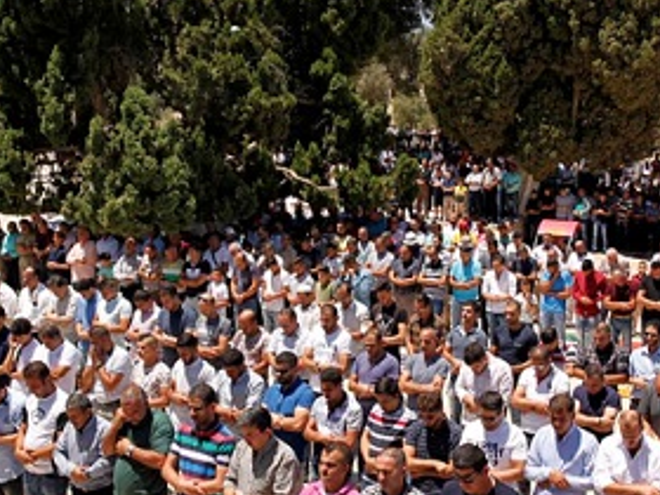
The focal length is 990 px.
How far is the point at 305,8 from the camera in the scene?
59.6ft

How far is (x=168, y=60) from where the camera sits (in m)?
17.9

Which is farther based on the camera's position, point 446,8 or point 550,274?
point 446,8

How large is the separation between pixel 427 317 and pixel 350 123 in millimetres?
8756

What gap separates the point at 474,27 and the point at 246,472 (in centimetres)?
1980

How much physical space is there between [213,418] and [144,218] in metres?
10.4

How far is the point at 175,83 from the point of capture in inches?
684

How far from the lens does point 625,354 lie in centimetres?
885

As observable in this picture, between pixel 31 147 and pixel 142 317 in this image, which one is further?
pixel 31 147

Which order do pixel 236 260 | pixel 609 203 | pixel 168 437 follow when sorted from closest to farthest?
1. pixel 168 437
2. pixel 236 260
3. pixel 609 203

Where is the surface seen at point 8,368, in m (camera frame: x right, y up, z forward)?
(-2.86, -1.09, 8.89)

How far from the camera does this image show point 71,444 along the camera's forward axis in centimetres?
696

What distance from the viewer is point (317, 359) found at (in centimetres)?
905

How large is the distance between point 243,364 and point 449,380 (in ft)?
7.13

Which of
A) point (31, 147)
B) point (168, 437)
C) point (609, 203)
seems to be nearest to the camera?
point (168, 437)

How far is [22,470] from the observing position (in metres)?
7.57

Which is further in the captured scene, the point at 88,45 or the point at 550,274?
the point at 88,45

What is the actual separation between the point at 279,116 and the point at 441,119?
29.9 ft

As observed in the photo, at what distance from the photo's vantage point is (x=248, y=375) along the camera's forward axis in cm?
783

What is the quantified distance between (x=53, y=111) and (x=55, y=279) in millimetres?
7259

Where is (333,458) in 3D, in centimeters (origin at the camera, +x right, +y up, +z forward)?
(2, -120, 558)

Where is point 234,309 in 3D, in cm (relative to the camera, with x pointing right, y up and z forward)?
(-124, -82, 1295)

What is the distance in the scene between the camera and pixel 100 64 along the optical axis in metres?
18.4
